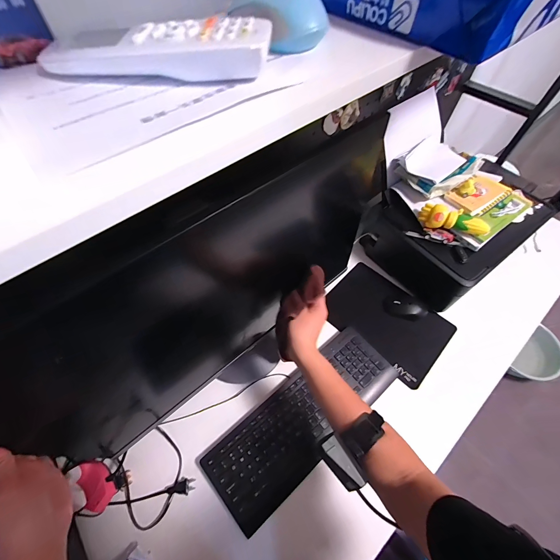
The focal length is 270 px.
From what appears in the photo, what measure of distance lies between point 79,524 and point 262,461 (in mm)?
318

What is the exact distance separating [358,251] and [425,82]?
41.8cm

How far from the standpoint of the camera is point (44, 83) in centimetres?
20.4

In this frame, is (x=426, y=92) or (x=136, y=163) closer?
(x=136, y=163)

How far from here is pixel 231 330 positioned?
26.04 inches

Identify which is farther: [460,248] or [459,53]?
[460,248]

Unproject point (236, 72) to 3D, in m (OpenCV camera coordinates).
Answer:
(-0.031, -0.146, 0.202)

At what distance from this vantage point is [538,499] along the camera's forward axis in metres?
1.09

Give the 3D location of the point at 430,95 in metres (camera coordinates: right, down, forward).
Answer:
(0.384, -0.468, 0.726)

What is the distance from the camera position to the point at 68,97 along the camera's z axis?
196 mm

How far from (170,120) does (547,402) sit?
1.82 m

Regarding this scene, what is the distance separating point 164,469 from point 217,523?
0.442 feet

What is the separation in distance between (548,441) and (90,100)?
6.095ft

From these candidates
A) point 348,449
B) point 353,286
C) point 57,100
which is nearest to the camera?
point 57,100

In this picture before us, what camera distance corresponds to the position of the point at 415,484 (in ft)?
1.00

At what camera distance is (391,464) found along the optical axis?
0.33 meters

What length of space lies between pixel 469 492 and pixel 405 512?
4.736ft

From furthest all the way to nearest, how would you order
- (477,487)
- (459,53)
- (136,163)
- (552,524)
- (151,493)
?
(477,487) > (552,524) > (151,493) > (459,53) > (136,163)

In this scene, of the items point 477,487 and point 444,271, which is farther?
point 477,487

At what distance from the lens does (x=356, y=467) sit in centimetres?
33.7

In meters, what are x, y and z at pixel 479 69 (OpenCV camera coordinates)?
(0.835, -0.874, 1.194)

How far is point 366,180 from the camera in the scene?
68.9 cm

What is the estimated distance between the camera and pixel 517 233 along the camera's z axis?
0.68 meters
